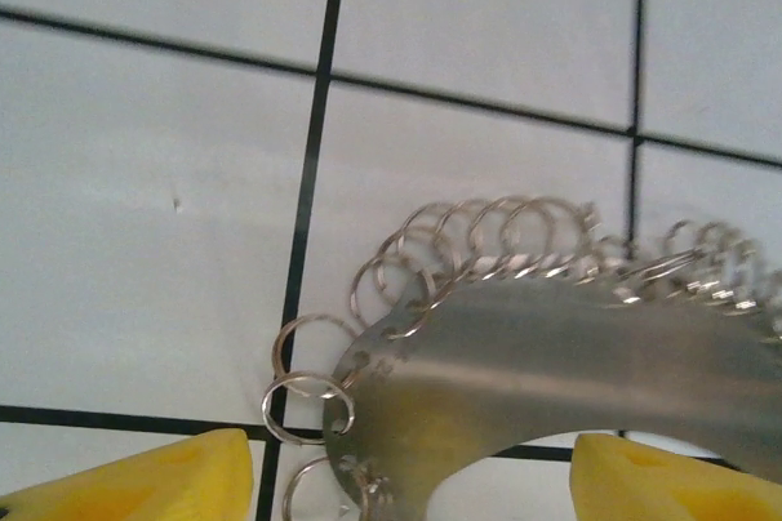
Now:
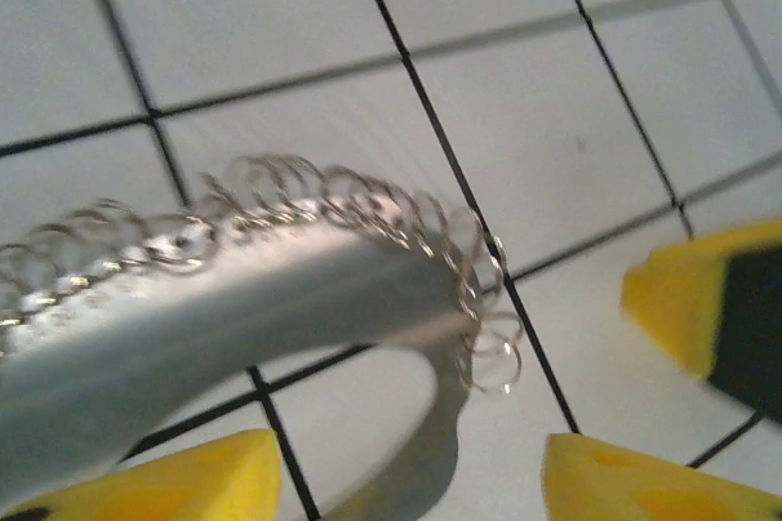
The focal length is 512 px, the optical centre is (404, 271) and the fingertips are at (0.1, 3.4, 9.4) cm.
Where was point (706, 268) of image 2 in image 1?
out of view
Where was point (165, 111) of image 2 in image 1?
[645, 135]
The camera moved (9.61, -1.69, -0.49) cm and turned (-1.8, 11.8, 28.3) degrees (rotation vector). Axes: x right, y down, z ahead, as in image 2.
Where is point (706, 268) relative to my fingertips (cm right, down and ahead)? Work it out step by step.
Match in image 1: out of view, so can't triangulate
Depth by eye ≈ 12.6 cm
Right of the camera = (x − centre x) × depth / focal length = (706 − 404) × 12.6 / 512 = 7.4 cm
Down from the camera = (y − centre y) × depth / focal length = (268 − 271) × 12.6 / 512 = -0.1 cm
From the fingertips = (right, down, depth) − fingertips = (7.4, -0.1, 12.6) − (0.1, 3.4, 9.4) = (7.3, -3.5, 3.2) cm
If I closed now, would that point be between the fingertips? no
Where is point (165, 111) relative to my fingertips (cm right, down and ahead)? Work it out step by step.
Match in image 1: (645, 135)
Lens distortion: small
Corrected for the turn = (645, 135) rotated by (1.8, -11.8, -28.3) degrees = (442, 57)
Shift in x = 442 − 165 = 277 px
Pixels from centre = 442 − 404 = 38 px
Depth = (focal length × move right − pixels from centre × move ahead) / shift = (512 × 9.61 − 38 × (-0.49)) / 277 = (4920.32 − (-18.62)) / 277 = 4938.94 / 277 = 17.8 cm
Right of the camera = (x − centre x) × depth / focal length = (165 − 404) × 17.8 / 512 = -8.3 cm
Down from the camera = (y − centre y) × depth / focal length = (111 − 271) × 17.8 / 512 = -5.6 cm
From the fingertips = (right, down, depth) − fingertips = (-8.3, -5.6, 17.8) − (0.1, 3.4, 9.4) = (-8.4, -9.0, 8.4) cm
If I closed now, would that point be between the fingertips? no
